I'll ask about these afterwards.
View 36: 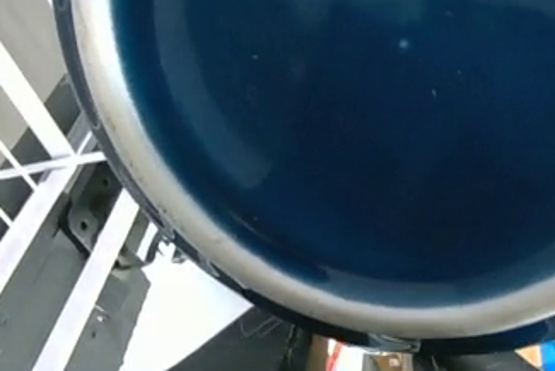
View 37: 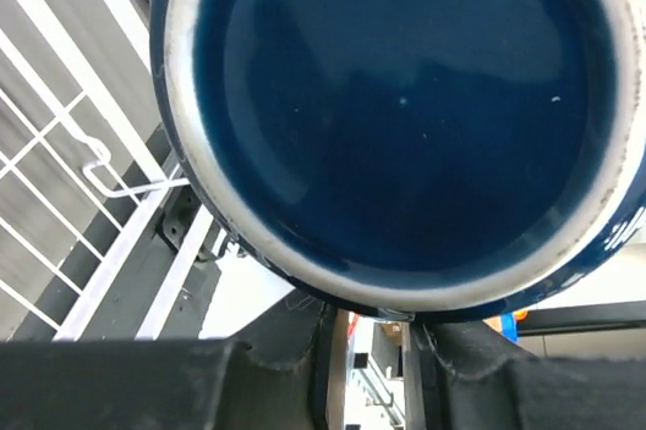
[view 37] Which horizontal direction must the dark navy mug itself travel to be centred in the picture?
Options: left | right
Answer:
left
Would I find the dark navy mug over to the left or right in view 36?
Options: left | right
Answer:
right
